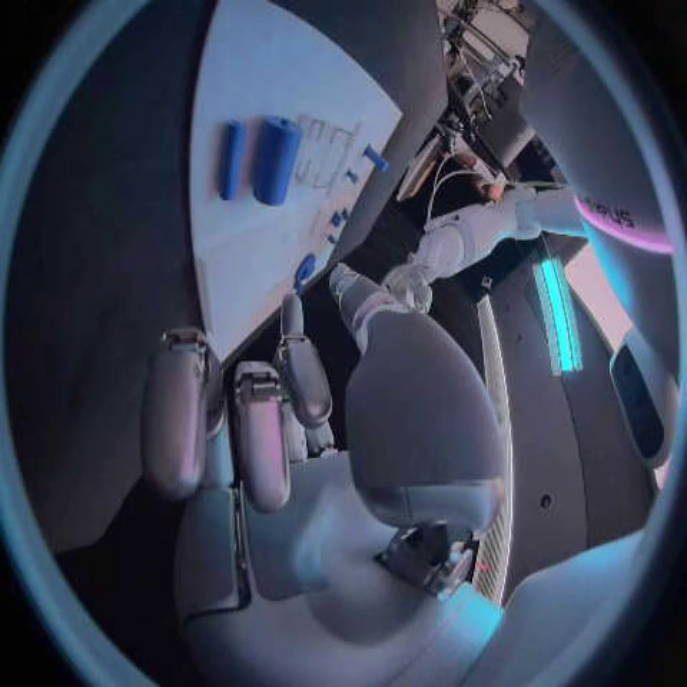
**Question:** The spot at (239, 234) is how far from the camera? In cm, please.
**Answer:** 17.5

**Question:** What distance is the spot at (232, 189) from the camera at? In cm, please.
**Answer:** 11.4

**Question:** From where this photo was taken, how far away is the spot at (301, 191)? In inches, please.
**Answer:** 8.5

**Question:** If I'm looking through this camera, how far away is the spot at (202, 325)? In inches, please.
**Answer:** 8.0

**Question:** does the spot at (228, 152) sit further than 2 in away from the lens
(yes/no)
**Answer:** Yes

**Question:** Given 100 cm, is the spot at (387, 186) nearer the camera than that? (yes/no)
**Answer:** Yes

